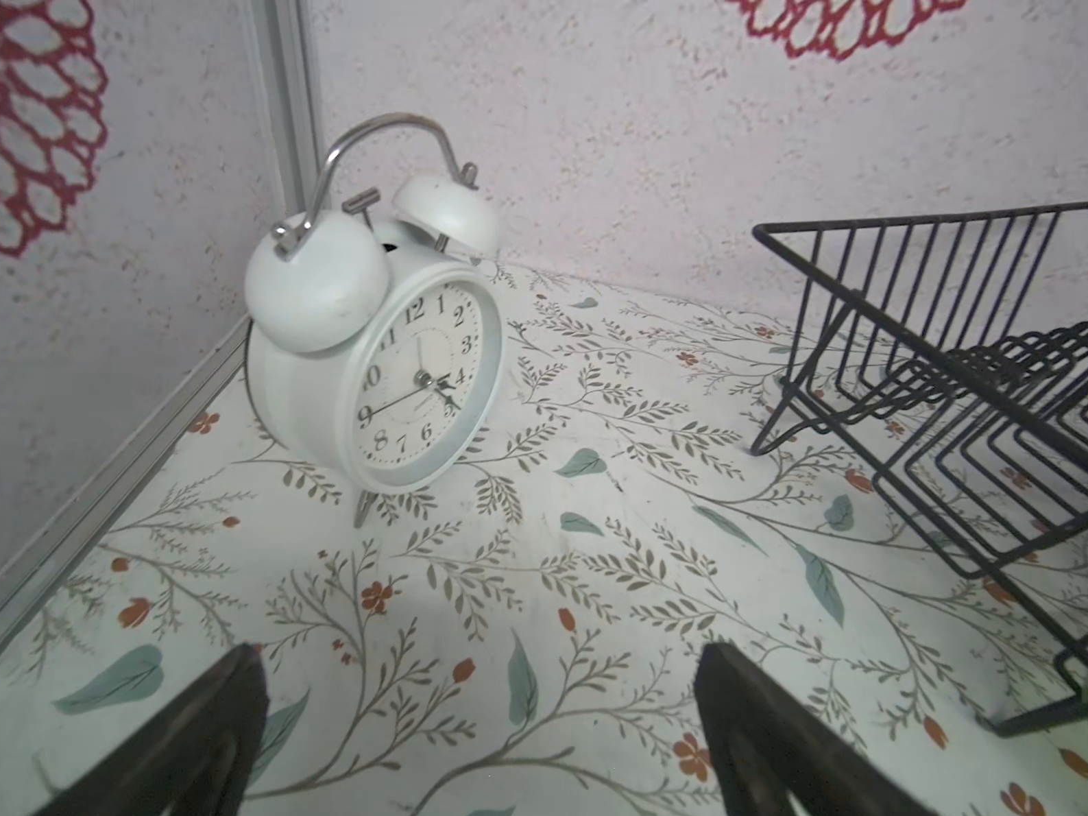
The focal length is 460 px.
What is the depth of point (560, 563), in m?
0.224
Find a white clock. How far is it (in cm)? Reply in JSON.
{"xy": [378, 327], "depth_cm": 16.1}
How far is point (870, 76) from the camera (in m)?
0.330
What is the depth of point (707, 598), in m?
0.219
